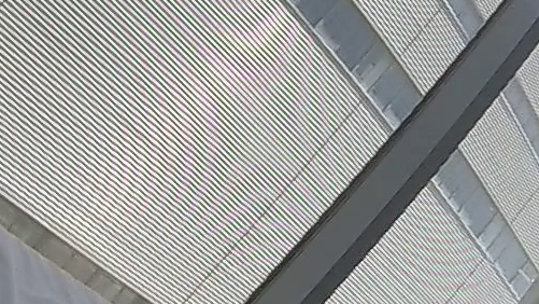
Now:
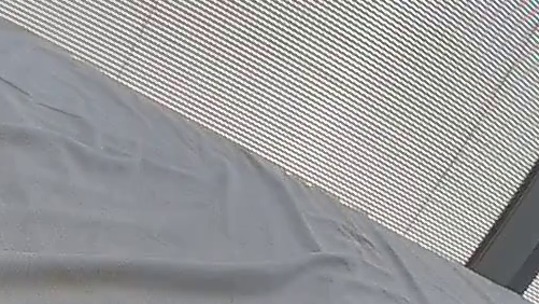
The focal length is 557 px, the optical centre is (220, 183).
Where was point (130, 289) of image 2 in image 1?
out of view
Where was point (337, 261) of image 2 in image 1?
out of view
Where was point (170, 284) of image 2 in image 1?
out of view
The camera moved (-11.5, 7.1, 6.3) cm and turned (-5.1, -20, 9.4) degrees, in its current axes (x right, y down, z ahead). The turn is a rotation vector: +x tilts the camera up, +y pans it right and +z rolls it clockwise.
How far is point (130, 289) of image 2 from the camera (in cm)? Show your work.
Match in image 1: out of view, so can't triangulate
Depth ≈ 41.3 cm
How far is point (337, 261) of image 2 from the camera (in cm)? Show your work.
Match in image 1: out of view, so can't triangulate
Depth ≈ 72.6 cm
